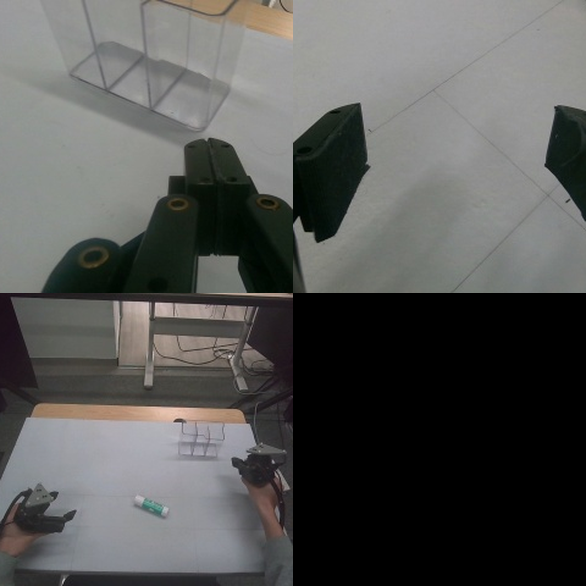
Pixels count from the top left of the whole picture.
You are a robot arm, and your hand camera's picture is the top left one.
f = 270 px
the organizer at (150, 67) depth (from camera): 17.2 centimeters.
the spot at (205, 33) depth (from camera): 13.6 centimeters.
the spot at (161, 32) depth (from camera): 14.8 centimeters.
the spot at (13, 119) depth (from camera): 20.9 centimeters.
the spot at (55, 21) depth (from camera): 19.7 centimeters.
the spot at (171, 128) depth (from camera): 19.3 centimeters.
